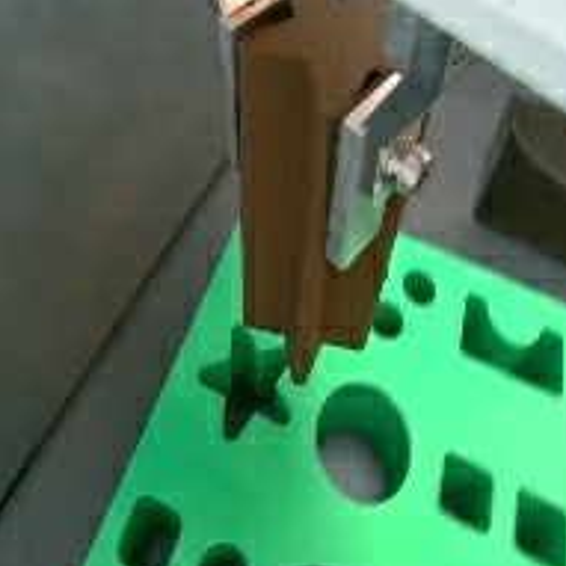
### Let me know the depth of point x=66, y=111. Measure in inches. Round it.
The camera is 12 inches from point x=66, y=111.

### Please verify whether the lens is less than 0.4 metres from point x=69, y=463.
Yes

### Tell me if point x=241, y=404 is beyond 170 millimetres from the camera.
Yes

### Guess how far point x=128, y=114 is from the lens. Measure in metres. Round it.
Roughly 0.34 metres.

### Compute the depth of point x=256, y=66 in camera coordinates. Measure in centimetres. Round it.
Looks like 13 centimetres.

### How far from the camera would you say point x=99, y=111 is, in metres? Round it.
The depth is 0.33 metres.

